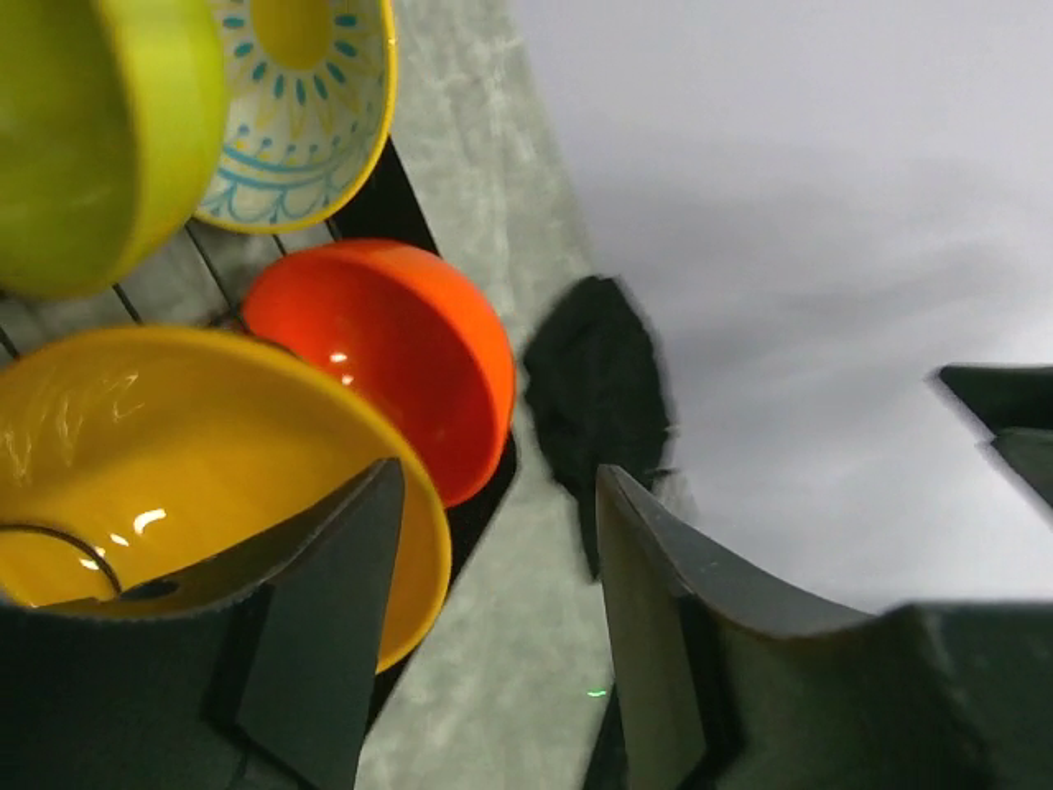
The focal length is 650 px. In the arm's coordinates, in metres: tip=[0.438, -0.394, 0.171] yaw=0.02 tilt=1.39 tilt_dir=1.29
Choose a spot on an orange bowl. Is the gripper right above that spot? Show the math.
Orange bowl: at (148, 494)
Going straight down, the gripper lands at: (237, 509)
Offset right in the picture: about -0.018 m
Offset up in the picture: about 0.002 m
Picture right, in the arm's axes = (cos(yaw), sin(yaw)) = (cos(0.02), sin(0.02)) = (1.000, 0.020)
Picture up, in the arm's axes = (-sin(yaw), cos(yaw)) = (-0.020, 1.000)
Move = offset right * picture right + offset up * picture up = -0.018 * (1.000, 0.020) + 0.002 * (-0.020, 1.000) = (-0.018, 0.002) m
New position = tip + move = (0.438, -0.394) + (-0.018, 0.002) = (0.420, -0.392) m
Length of the move = sqrt((-0.018)^2 + 0.002^2) = 0.018 m
Lined up (within 0.02 m)? 0.018 < 0.02, so yes
